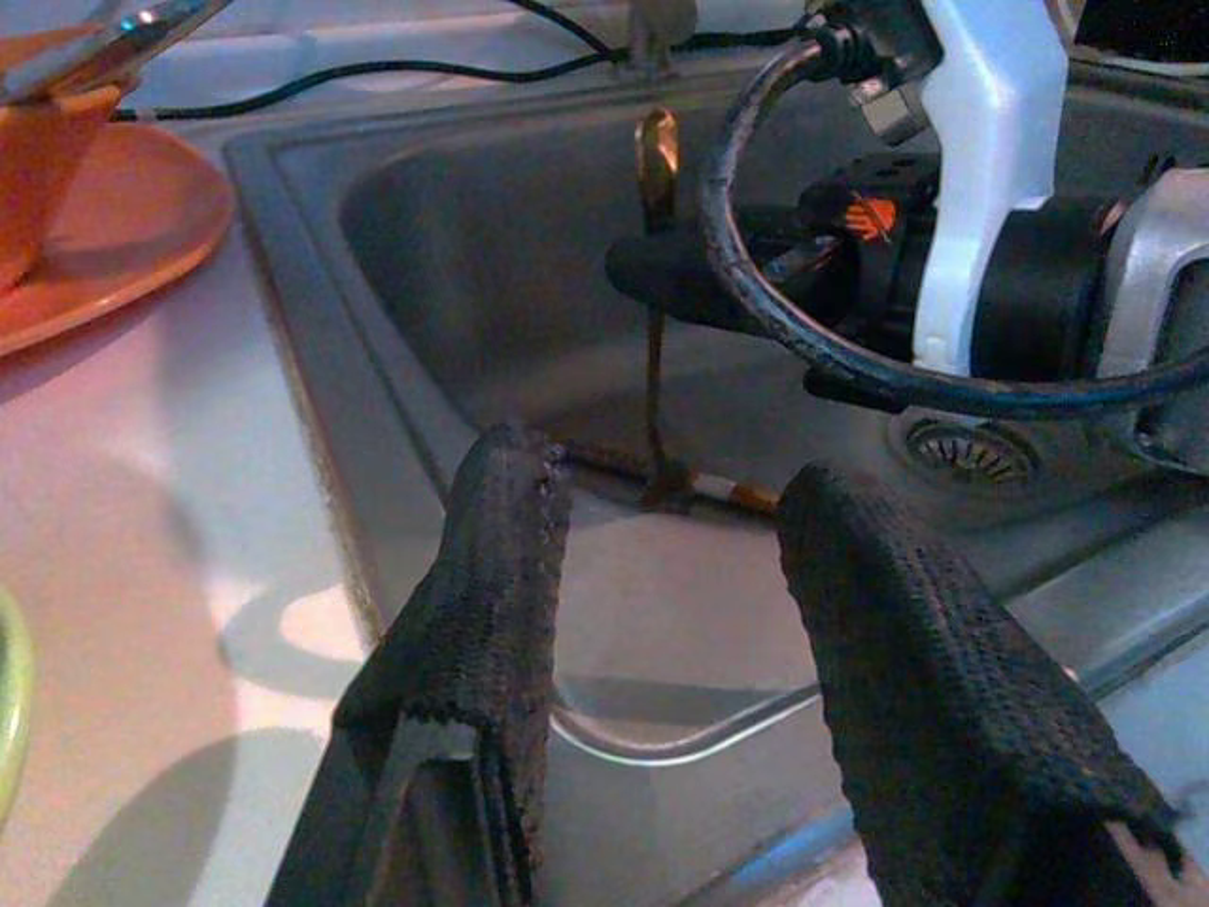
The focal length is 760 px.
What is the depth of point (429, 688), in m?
0.061
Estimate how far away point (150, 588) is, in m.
0.148
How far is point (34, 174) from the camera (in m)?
0.218
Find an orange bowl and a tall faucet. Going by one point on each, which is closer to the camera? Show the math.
Orange bowl: pixel (48, 136), depth: about 21.3 cm
Tall faucet: pixel (652, 33), depth: about 43.4 cm
Compare the depths: 21.3 < 43.4
Answer: orange bowl
